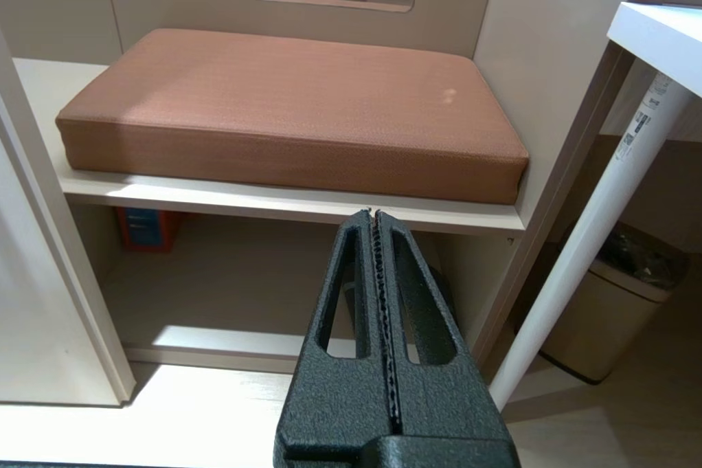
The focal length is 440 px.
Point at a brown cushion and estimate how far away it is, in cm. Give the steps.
Location: (248, 108)
Opposite edges: (77, 95), (513, 130)
Size in pixels = sqrt((513 - 77)^2 + (130 - 95)^2) = 437 px
Real size: about 67.4 cm
Distance = focal length * real size / size in pixels = 440 * 67.4 / 437 = 67.9 cm
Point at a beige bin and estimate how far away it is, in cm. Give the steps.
Location: (615, 303)
Opposite edges: (572, 373), (657, 240)
Size in pixels = sqrt((657 - 572)^2 + (373 - 240)^2) = 158 px
Real size: about 32.4 cm
Distance = focal length * real size / size in pixels = 440 * 32.4 / 158 = 90.2 cm
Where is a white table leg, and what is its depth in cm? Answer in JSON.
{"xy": [667, 97], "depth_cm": 43.8}
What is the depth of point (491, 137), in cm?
65.8
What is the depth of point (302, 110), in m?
0.682
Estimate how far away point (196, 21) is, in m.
0.939
